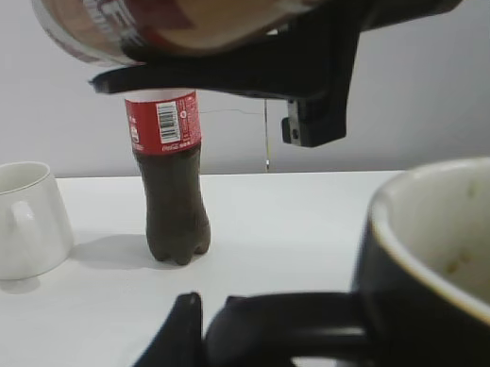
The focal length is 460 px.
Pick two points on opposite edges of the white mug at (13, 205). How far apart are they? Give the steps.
Physical size ≈ 12.0 cm
Endpoints: (3, 165), (32, 277)
Size in the image = √((32 - 3)² + (277 - 165)²) = 116 px
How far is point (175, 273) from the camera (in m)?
0.423
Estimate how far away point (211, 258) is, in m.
0.440
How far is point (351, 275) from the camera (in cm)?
39.7
